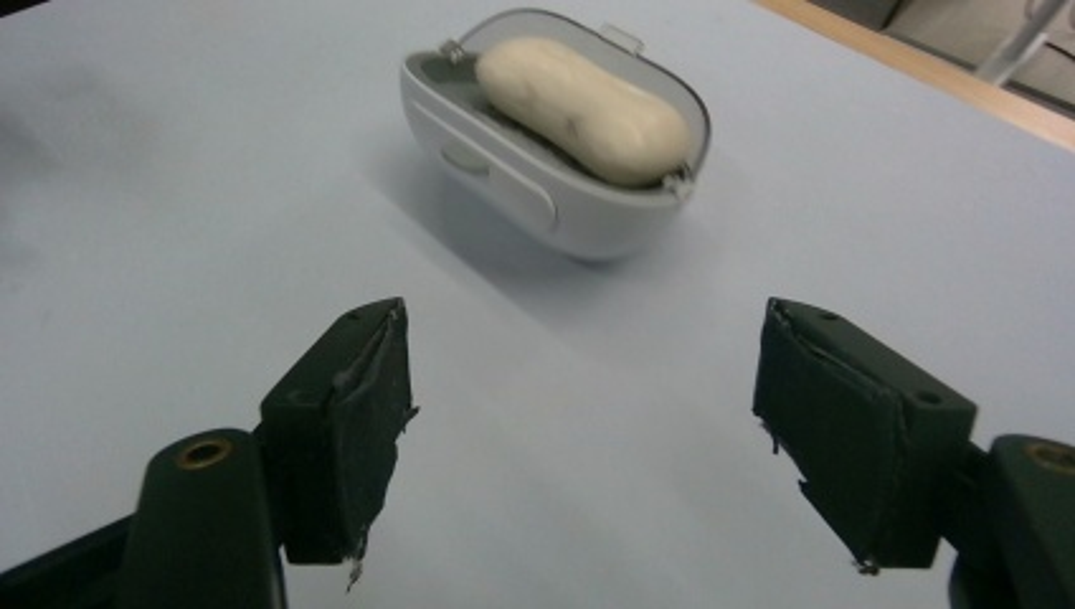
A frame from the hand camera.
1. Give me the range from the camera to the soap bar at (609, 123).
Approx. 20.0 cm
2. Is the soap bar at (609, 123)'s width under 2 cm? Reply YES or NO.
NO
